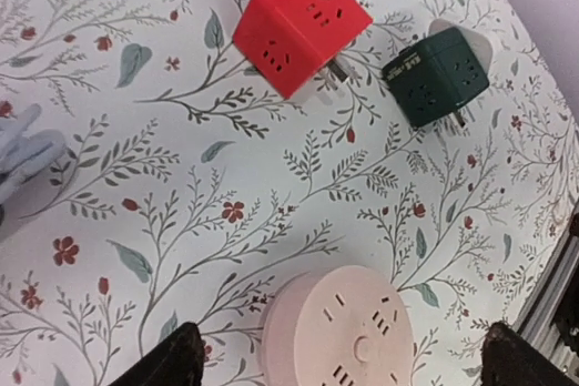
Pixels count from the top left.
[request] Is a rightward move in the image the correct choice for getting from the dark green adapter to the red plug?
[reply] no
[request] Which side edge, left or right, could the dark green adapter reach with the shorter sideways trip?
[reply] right
